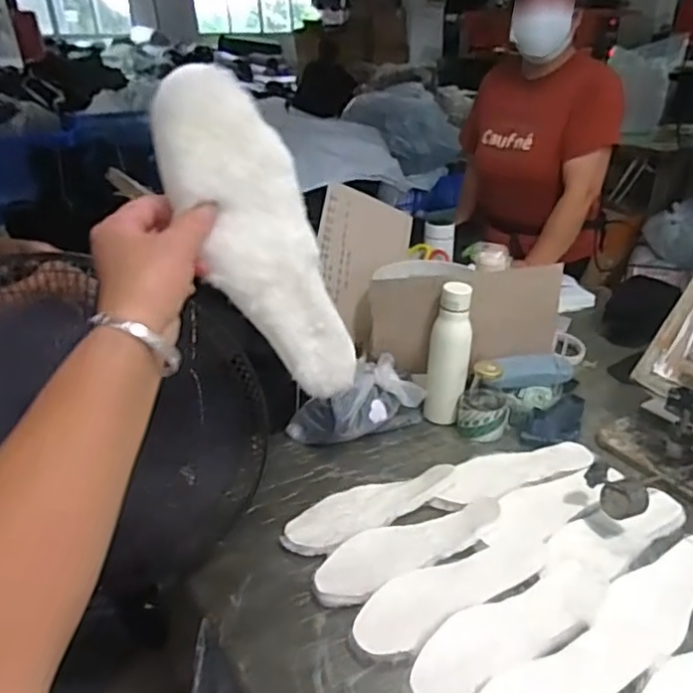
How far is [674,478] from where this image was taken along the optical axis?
0.872 metres

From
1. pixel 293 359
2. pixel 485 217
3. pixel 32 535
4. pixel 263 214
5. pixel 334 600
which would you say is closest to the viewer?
pixel 32 535

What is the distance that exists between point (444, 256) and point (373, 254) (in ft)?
0.603

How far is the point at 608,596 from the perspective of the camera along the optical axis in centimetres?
66.9

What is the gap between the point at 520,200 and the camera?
5.564 feet

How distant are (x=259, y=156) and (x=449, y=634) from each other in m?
0.501

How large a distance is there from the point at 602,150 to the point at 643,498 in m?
1.063

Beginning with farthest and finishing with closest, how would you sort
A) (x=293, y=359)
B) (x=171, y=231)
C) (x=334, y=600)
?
(x=334, y=600), (x=293, y=359), (x=171, y=231)

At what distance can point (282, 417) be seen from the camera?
40.29 inches

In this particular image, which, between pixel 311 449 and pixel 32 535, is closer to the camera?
pixel 32 535

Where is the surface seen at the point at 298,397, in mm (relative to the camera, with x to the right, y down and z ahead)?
(-76, 91, 1047)

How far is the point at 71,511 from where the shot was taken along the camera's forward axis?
0.361m

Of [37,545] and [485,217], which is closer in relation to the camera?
[37,545]

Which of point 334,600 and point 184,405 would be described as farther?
point 184,405

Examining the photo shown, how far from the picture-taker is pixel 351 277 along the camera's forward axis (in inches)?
48.60

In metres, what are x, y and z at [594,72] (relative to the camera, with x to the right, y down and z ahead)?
(0.619, -0.670, 1.561)

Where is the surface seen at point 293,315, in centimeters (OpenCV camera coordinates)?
(-4.3, -2.3, 54.5)

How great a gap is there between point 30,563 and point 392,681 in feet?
1.360

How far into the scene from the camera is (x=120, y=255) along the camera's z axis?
0.429 meters

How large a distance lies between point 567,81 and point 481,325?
89.9 cm

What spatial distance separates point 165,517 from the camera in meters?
0.848

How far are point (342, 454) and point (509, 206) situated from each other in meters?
1.050

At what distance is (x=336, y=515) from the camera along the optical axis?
823mm
